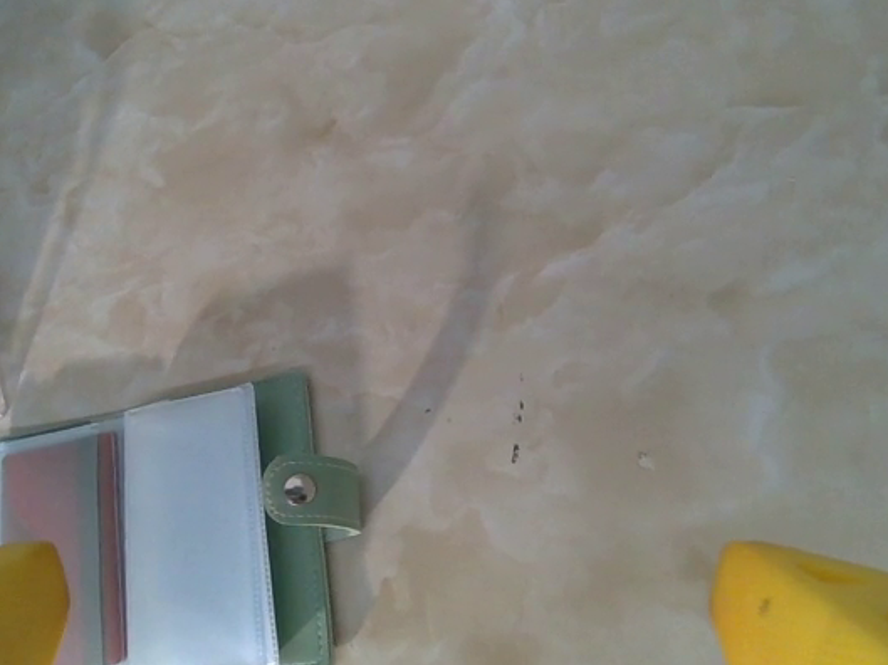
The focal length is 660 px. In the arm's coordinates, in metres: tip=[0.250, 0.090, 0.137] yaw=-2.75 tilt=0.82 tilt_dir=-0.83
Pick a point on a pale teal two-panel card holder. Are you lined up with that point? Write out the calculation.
Pale teal two-panel card holder: at (185, 538)
Going straight down, the gripper lands at: (528, 550)
Error right in the picture ≈ -0.117 m
Error up in the picture ≈ 0.004 m
Picture right, in the arm's axes = (cos(yaw), sin(yaw)) = (cos(-2.75), sin(-2.75)) = (-0.924, -0.382)
Picture up, in the arm's axes = (-sin(yaw), cos(yaw)) = (0.382, -0.924)
Move = error right × picture right + error up × picture up = -0.117 × (-0.924, -0.382) + 0.004 × (0.382, -0.924) = (0.110, 0.041) m
New position = tip + move = (0.250, 0.090) + (0.110, 0.041) = (0.360, 0.131) m
Length of the move = √(0.110² + 0.041²) = 0.117 m
Lined up (within 0.02 m)? 0.117 ≥ 0.02, so no
